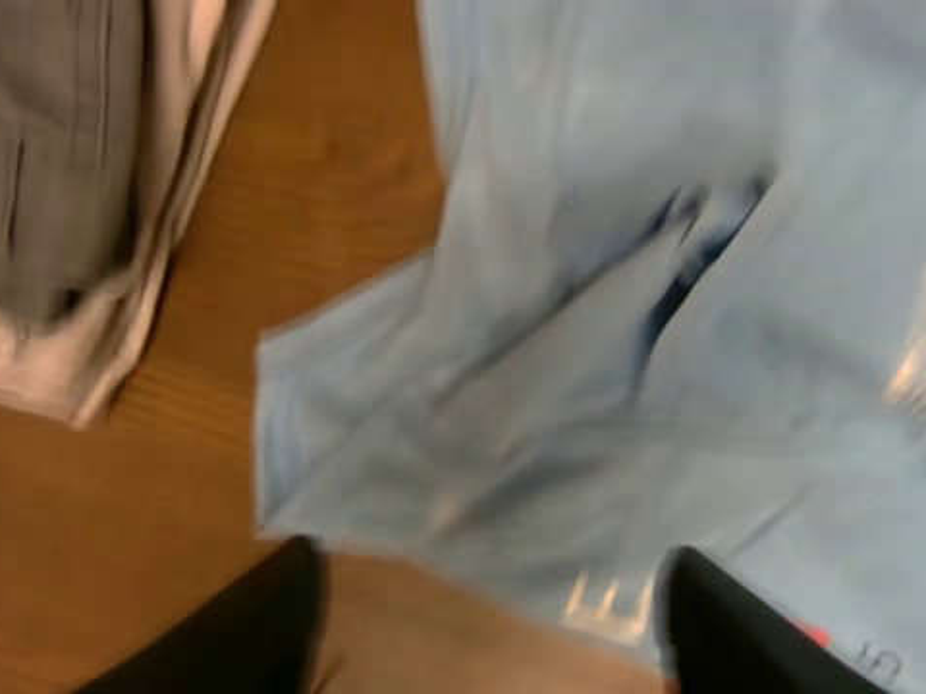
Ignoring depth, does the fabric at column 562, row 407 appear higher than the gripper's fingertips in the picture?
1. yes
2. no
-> 1.
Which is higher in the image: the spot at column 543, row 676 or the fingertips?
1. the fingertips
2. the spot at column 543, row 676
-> 1.
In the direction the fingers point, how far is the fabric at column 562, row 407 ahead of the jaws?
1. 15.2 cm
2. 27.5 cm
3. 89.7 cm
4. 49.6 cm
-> 1.
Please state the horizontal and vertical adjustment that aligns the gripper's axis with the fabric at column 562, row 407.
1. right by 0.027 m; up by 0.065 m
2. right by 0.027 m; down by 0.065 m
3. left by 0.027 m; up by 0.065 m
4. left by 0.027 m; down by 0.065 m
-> 2.
